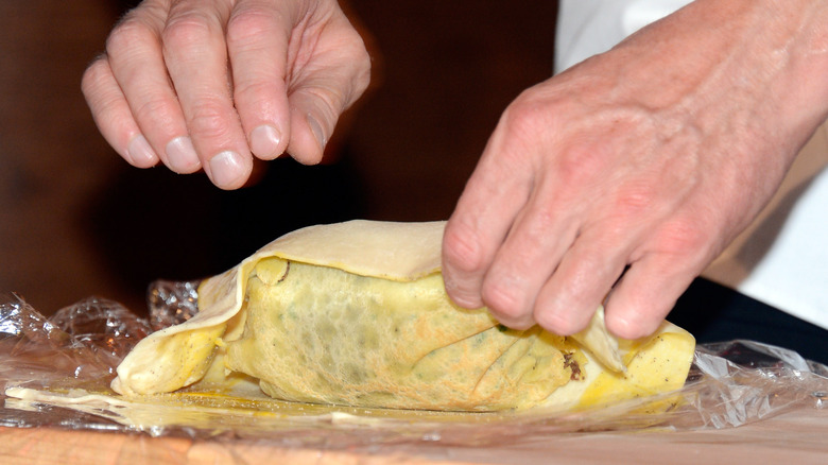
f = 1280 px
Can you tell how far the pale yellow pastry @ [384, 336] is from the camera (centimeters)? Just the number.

39.9

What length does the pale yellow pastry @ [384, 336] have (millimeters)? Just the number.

175

